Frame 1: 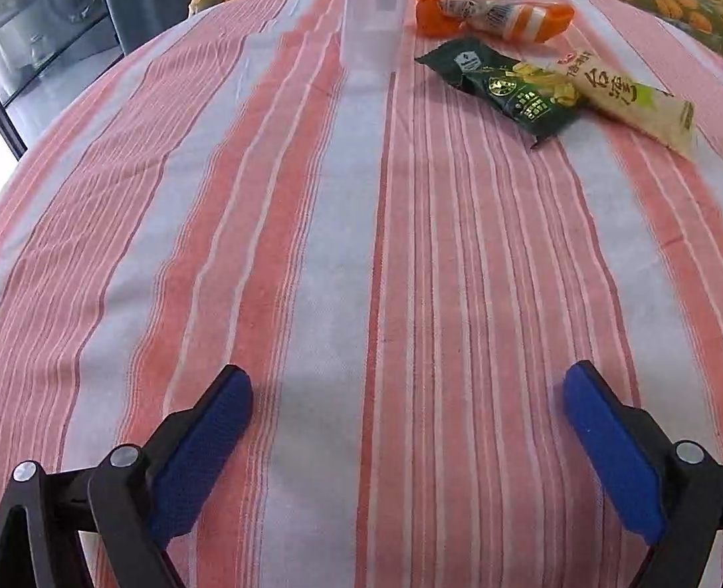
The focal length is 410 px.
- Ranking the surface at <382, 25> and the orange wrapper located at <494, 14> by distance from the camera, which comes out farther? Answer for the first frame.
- the orange wrapper located at <494, 14>
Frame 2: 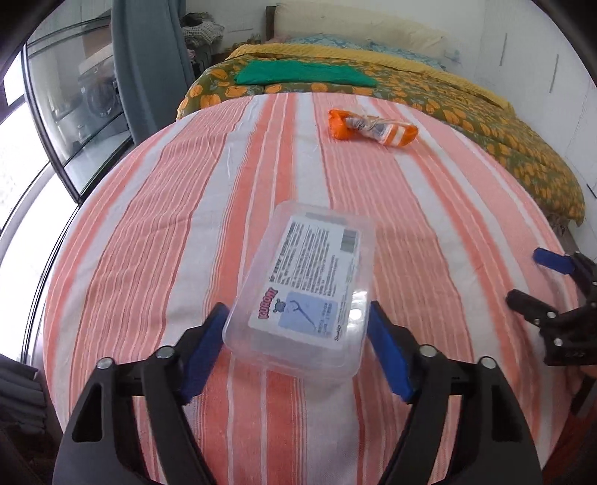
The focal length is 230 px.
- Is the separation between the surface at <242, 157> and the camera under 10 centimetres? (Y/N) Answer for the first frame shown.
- N
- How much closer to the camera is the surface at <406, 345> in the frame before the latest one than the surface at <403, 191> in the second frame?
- 7.3 centimetres
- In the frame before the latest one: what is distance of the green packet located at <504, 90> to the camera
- 16.7 centimetres
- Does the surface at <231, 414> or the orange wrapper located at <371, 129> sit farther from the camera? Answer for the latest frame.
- the orange wrapper located at <371, 129>
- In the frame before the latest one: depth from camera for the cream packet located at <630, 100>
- 15.4 centimetres
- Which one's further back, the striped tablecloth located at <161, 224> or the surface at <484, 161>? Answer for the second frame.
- the surface at <484, 161>
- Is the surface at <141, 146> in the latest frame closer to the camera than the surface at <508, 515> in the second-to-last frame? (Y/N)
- N
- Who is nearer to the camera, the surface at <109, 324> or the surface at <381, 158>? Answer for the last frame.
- the surface at <109, 324>
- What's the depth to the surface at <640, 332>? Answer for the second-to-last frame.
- 11.3 centimetres
